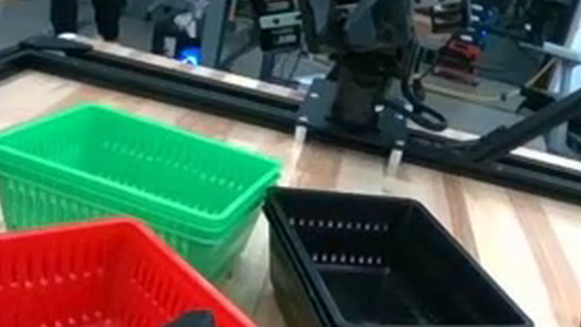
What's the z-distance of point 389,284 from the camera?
47.0 cm
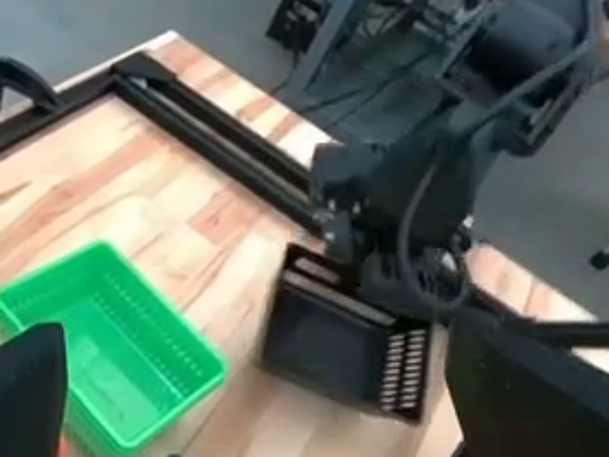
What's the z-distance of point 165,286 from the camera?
66.5 cm
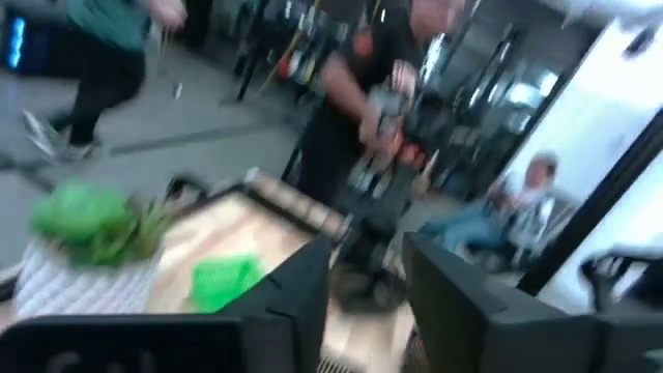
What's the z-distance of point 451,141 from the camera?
59.4 cm
